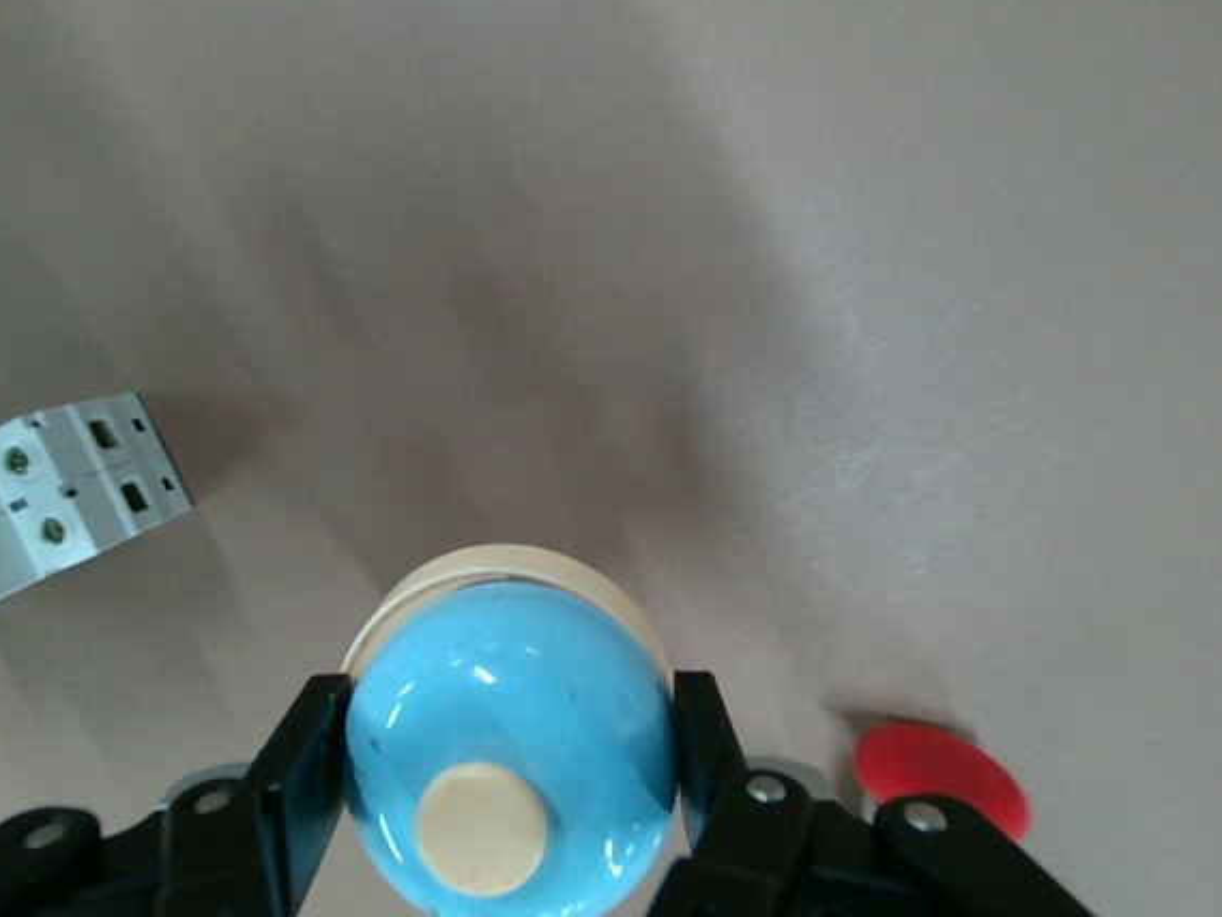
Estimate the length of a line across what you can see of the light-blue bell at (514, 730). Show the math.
Physical size ≈ 5.3 cm
Opposite edges: (346, 736), (673, 726)
Apparent size = √((673 - 346)² + (736 - 726)²) = 327 px
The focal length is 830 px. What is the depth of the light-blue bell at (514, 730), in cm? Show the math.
Distance from the camera = focal length × physical size / apparent size = 830 × 5.3 / 327 = 13.5 cm
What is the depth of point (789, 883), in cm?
9.1
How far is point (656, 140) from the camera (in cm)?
19.6
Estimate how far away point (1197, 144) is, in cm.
18.2
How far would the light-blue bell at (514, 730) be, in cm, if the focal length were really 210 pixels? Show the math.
Distance from the camera = focal length × physical size / apparent size = 210 × 5.3 / 327 = 3.4 cm
